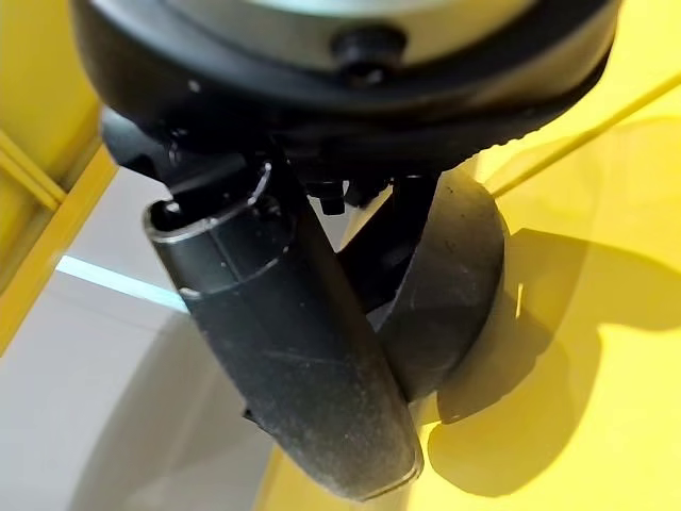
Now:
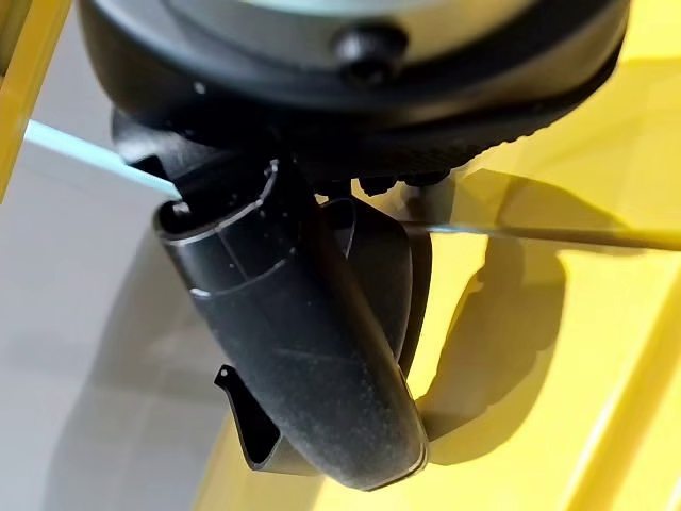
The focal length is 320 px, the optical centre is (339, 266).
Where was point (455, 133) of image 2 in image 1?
on the gripper
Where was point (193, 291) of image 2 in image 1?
on the gripper
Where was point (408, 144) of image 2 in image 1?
on the gripper
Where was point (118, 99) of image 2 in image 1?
on the gripper
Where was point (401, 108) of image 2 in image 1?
on the gripper
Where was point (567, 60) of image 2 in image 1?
on the gripper
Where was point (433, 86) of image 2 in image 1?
on the gripper
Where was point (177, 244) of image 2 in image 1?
on the gripper
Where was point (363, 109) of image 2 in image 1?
on the gripper
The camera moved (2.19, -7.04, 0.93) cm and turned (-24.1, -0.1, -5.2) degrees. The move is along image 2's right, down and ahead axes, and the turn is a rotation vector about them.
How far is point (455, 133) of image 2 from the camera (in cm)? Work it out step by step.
In image 1: it moves with the camera, so can't triangulate
Depth by eye ≈ 5.6 cm
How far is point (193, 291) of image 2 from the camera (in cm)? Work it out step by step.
In image 1: it moves with the camera, so can't triangulate
Depth by eye ≈ 5.9 cm
